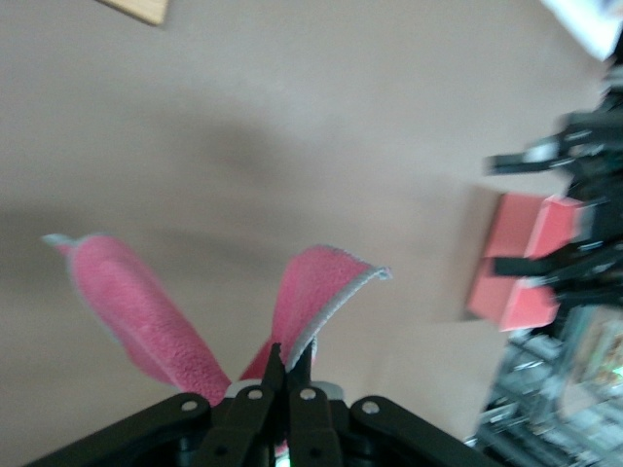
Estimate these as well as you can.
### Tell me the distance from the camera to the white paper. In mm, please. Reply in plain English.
The white paper sits about 907 millimeters away.

